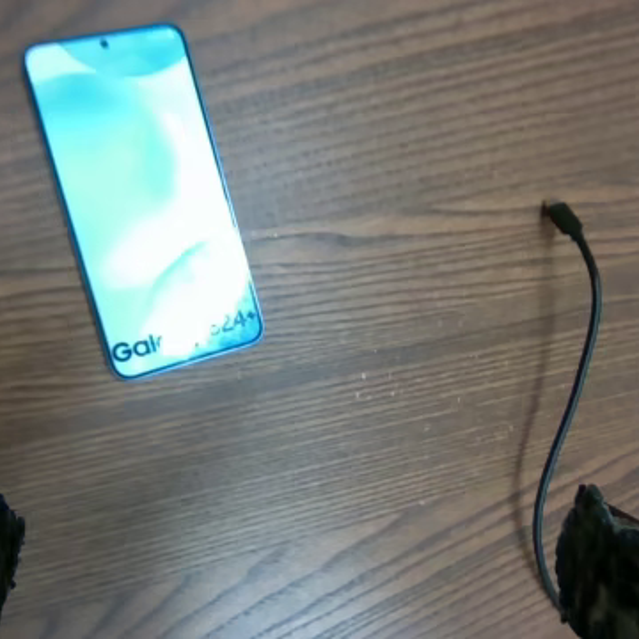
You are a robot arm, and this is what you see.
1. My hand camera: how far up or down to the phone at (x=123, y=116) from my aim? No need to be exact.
Jog 4 centimeters up.
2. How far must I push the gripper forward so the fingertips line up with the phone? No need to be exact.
Still 21 centimeters.
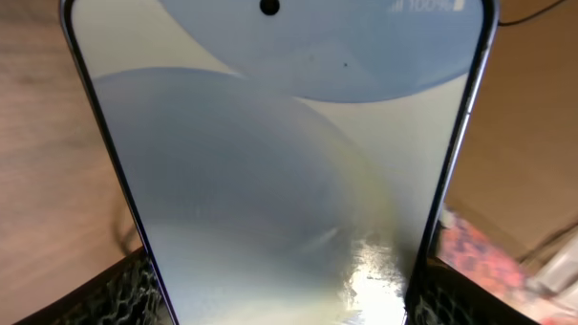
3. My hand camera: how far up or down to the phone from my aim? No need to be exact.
Jog 6 centimeters up.
